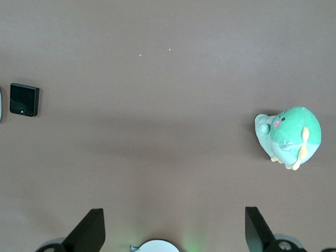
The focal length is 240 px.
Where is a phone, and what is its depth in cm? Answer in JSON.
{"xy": [24, 100], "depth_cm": 66.1}
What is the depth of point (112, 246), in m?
0.747
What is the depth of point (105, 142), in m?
0.686
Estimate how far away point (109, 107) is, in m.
0.667
